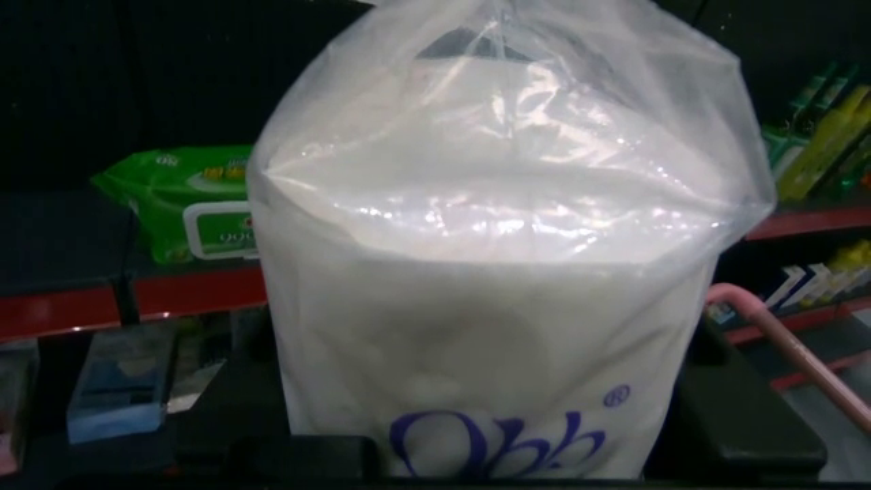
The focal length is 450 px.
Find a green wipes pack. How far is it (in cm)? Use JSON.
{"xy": [180, 185], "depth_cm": 35.1}
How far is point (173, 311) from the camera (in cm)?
40.5
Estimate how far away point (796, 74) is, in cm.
90.3
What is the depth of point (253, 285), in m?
0.420
